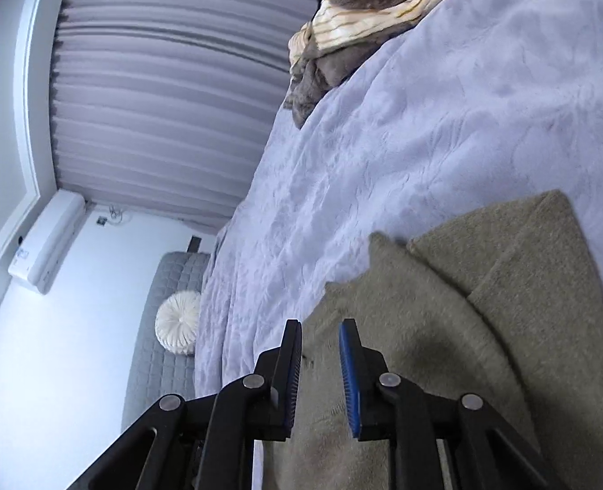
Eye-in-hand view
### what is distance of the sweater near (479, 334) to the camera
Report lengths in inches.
Looks like 4.1 in.

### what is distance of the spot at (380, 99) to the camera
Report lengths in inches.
Looks like 9.3 in.

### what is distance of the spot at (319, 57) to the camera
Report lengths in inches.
Looks like 15.6 in.

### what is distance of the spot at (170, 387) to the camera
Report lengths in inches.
Looks like 47.3 in.

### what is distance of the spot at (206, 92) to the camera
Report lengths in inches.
Looks like 55.1 in.

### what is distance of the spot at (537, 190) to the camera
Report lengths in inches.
Looks like 3.6 in.

